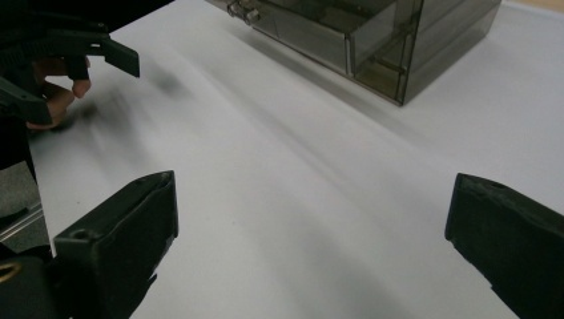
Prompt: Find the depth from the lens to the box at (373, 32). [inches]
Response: 7.0 inches

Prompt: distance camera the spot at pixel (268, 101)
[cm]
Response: 29.3 centimeters

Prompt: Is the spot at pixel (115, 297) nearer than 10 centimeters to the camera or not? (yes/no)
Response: yes

